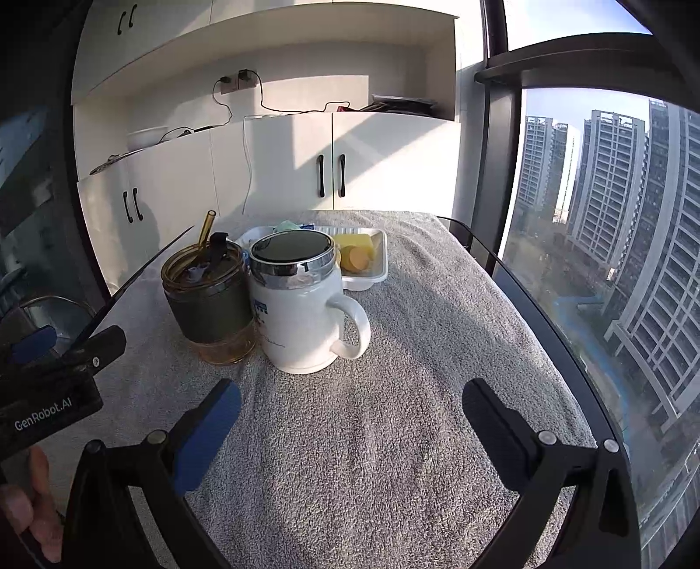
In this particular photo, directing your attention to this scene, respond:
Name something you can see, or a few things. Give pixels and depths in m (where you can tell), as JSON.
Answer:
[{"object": "yellow sponge", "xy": [357, 242]}, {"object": "bench", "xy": [438, 350], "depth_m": 0.284}, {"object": "white mug", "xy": [301, 314], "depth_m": 0.217}, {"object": "white tray", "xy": [380, 267], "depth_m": 0.381}]

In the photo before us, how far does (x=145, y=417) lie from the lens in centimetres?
19.5

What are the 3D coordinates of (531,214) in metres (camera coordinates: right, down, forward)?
(0.664, -0.328, 0.783)

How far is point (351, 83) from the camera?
84.9 cm

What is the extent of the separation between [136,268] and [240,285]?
1050 mm

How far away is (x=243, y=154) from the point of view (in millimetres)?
674

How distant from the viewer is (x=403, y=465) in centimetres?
18.1

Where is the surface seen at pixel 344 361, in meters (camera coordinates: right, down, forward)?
(-0.007, 0.060, 0.276)

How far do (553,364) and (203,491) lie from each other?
0.39 metres

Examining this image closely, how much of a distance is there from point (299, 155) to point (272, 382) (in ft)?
2.23

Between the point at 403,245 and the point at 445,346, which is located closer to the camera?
the point at 445,346

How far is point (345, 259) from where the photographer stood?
399 millimetres

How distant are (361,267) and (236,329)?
217mm

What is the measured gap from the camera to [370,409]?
0.23m

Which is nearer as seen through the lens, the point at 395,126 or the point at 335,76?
the point at 395,126

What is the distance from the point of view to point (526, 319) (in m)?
0.33

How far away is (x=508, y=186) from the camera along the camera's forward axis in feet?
2.16

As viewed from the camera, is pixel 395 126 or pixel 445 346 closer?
pixel 445 346
